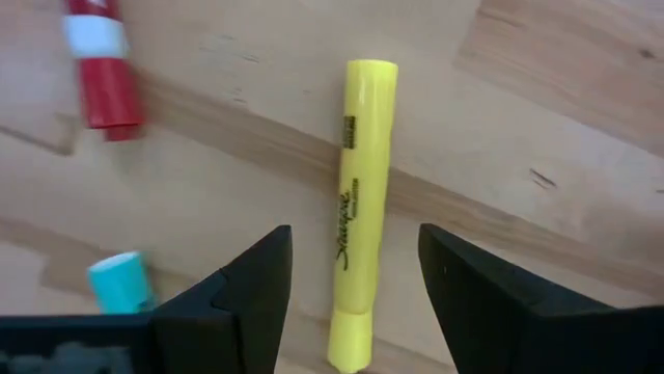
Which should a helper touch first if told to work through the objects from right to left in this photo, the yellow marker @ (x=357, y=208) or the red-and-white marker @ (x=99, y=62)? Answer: The yellow marker.
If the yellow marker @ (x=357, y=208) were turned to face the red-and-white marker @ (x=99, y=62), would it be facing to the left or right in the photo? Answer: Left.
